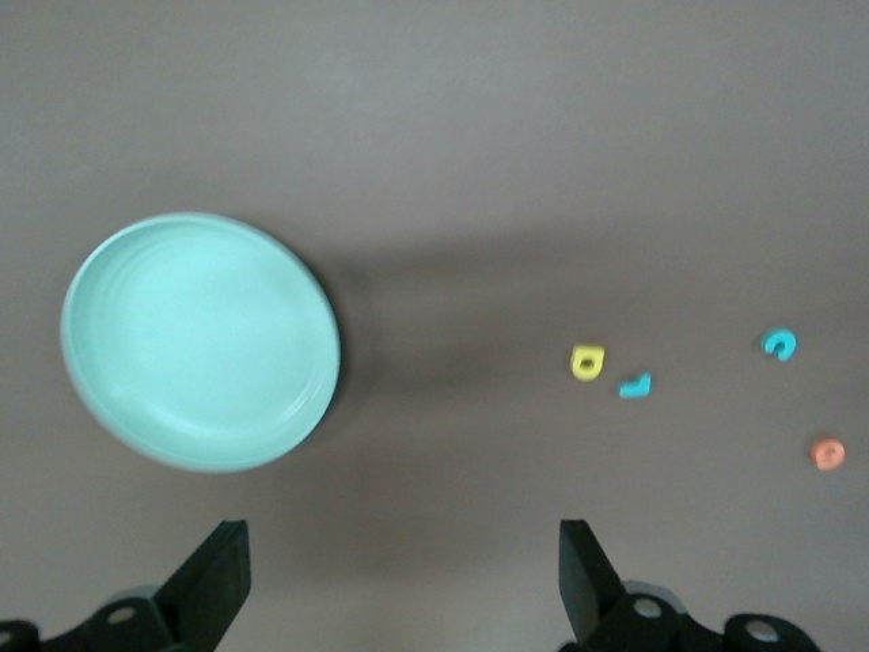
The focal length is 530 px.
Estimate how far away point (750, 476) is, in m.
0.462
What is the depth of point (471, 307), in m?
0.407
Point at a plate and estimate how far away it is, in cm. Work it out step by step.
Position in the image: (200, 340)
Edges: (74, 278), (327, 405)
Apparent span = sqrt((327 - 74)**2 + (405 - 278)**2) = 283 px
Physical span ~ 19.8 cm
Depth = focal length * physical span / apparent span = 530 * 19.8 / 283 = 37.1 cm
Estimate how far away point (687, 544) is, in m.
0.481
